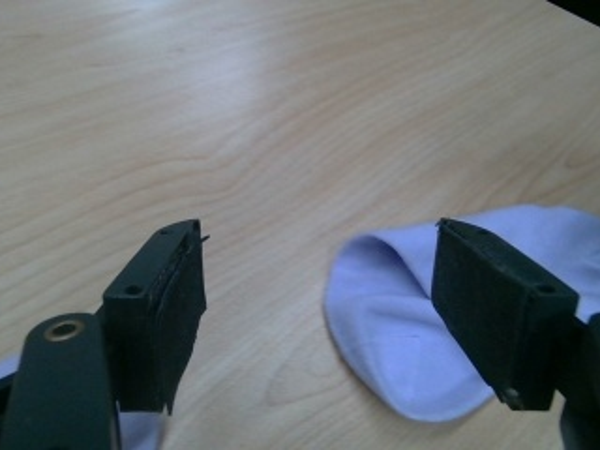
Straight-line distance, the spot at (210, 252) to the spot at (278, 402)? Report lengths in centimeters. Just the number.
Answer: 7.0
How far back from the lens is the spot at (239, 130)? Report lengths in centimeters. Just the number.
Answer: 23.0
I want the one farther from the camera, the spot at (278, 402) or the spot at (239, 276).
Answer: spot at (239, 276)
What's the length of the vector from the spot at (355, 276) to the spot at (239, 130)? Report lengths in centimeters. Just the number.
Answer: 10.9
